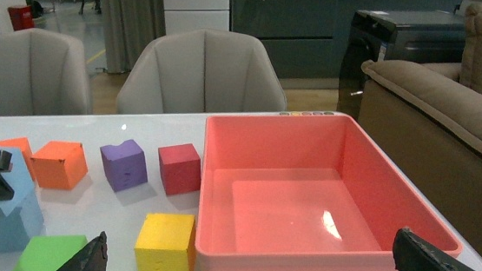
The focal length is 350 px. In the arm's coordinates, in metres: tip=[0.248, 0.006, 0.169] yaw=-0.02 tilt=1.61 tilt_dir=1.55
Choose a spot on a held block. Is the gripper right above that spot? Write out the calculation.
Held block: at (19, 176)
Spot straight below the gripper: below the image
Error right in the image ≈ -0.248 m
Error up in the image ≈ 0.289 m
Image right, in the arm's axes = (cos(yaw), sin(yaw)) = (cos(-0.02), sin(-0.02)) = (1.000, -0.020)
Image up, in the arm's axes = (-sin(yaw), cos(yaw)) = (0.020, 1.000)
Move = error right × image right + error up × image up = -0.248 × (1.000, -0.020) + 0.289 × (0.020, 1.000) = (-0.242, 0.294) m
Target = tip + move = (0.248, 0.006) + (-0.242, 0.294) = (0.006, 0.300) m
Distance to move = √((-0.242)² + 0.294²) = 0.381 m
Lined up (within 0.02 m)? 0.381 ≥ 0.02, so no
